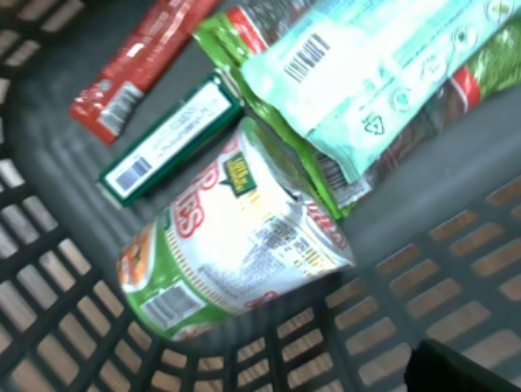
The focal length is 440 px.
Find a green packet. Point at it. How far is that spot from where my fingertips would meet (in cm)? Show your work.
Where the fingertips would meet: pixel (193, 364), depth: about 9.5 cm
Green packet: pixel (194, 122), depth: about 24.8 cm
Ahead = object depth - fingertip depth = 24.8 - 9.5 = 15.3 cm
Right of the fingertips: about -0.1 cm
Down from the fingertips: about -8.1 cm
Distance = sqrt(ahead^2 + right^2 + down^2) = sqrt(15.3^2 + (-0.1)^2 + (-8.1)^2) = 17.3 cm
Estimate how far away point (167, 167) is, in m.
0.26
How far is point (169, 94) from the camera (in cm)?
27.9
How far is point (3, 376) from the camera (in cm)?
19.3
